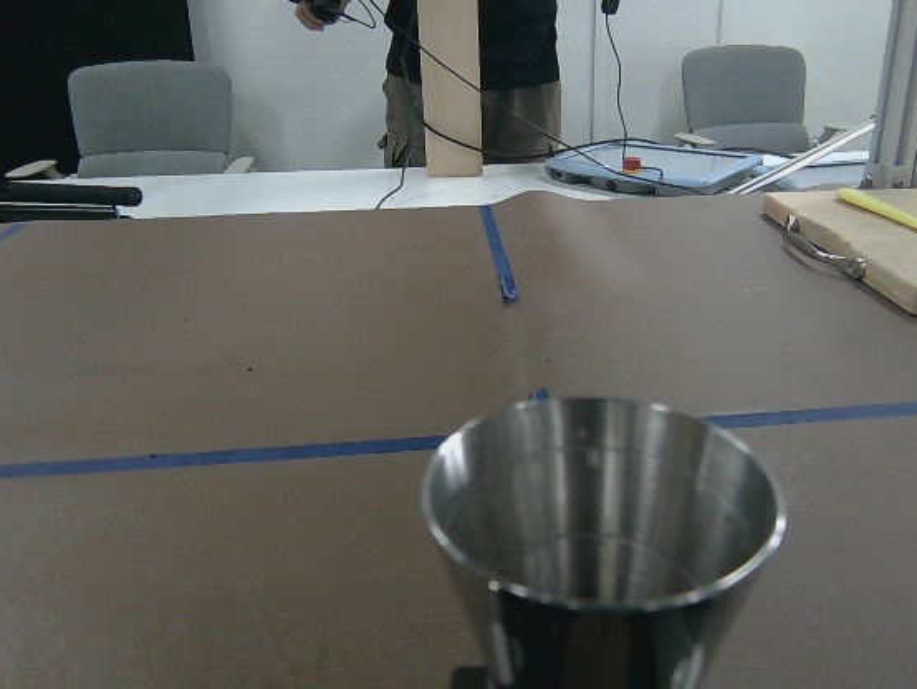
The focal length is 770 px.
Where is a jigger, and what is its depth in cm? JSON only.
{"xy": [604, 530], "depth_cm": 12.9}
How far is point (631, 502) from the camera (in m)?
0.13
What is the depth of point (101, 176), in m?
2.11
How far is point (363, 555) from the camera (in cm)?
26.5
